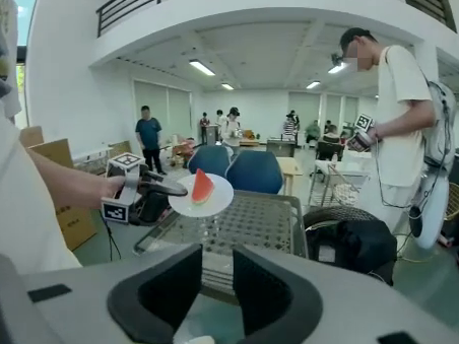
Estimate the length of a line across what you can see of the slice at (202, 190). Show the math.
Physical size ≈ 6.9 cm
Edges: (200, 204), (205, 174)
Apparent size = √((205 - 200)² + (204 - 174)²) = 30 px
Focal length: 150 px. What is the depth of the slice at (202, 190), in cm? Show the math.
Distance from the camera = focal length × physical size / apparent size = 150 × 6.9 / 30 = 34.5 cm
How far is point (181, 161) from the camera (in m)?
4.650
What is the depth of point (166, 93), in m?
4.701
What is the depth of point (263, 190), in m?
1.101
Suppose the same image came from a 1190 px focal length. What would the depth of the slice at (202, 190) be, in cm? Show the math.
Distance from the camera = focal length × physical size / apparent size = 1190 × 6.9 / 30 = 273.7 cm
